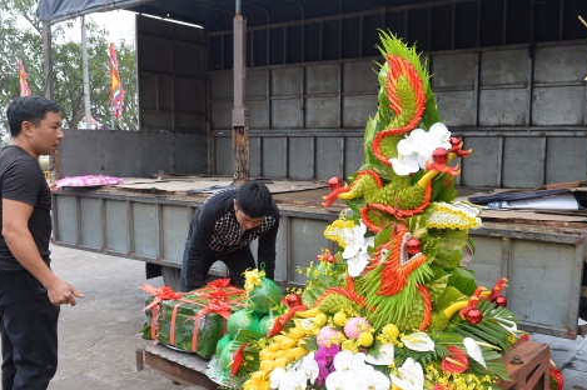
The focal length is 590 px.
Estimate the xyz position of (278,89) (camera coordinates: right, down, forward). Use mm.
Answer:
(-227, -1659, 9439)

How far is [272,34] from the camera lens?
9.60 meters

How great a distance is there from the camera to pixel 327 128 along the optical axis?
885 centimetres

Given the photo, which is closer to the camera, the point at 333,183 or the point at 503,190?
the point at 333,183

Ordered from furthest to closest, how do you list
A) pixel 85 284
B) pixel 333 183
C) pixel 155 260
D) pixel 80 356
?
pixel 85 284, pixel 155 260, pixel 80 356, pixel 333 183

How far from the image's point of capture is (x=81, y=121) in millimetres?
31098

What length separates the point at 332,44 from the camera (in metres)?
8.97

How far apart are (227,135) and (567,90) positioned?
211 inches

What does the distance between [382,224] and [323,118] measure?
6389 mm

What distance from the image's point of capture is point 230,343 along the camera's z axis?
3.00 metres

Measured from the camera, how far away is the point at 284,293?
5421 millimetres

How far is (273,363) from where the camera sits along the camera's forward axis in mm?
2632

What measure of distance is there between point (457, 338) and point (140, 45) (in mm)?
7893

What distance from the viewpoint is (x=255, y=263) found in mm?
4646

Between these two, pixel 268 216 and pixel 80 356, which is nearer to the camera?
pixel 268 216

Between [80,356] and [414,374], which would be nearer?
[414,374]

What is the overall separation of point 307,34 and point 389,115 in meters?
6.90

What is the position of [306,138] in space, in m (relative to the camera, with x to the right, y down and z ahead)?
(0.20, -0.86, 9.05)

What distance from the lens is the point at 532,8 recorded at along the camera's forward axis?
7100mm

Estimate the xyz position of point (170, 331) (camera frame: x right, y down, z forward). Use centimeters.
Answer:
(-70, 78, 336)

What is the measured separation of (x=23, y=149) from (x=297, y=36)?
6710 millimetres

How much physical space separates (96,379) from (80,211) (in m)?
2.99

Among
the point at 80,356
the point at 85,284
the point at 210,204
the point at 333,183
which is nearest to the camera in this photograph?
the point at 333,183
